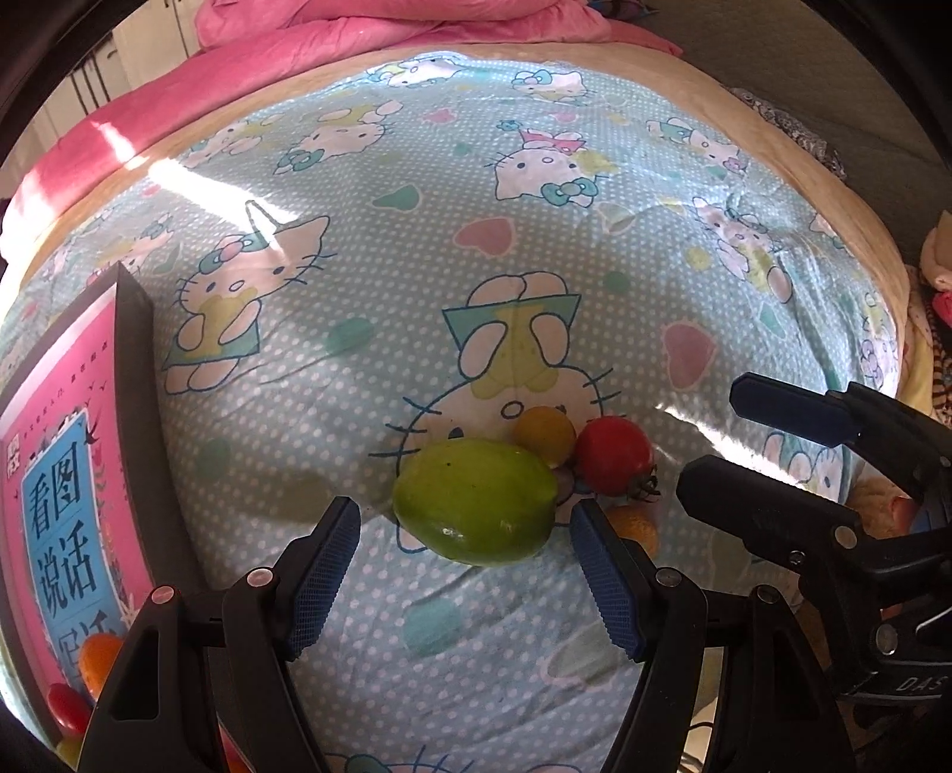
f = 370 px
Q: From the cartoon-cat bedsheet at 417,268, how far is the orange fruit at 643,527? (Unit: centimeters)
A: My estimate is 14.9 cm.
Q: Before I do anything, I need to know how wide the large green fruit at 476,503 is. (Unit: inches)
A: Roughly 2.0 in.
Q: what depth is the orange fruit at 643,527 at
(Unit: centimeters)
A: Close to 11.2 cm.
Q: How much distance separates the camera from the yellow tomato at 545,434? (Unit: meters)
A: About 0.129 m from the camera.
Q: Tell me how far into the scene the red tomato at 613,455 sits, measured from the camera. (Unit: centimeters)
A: It's roughly 11.9 cm from the lens.
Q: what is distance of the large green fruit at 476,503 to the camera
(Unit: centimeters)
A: 10.3 cm.
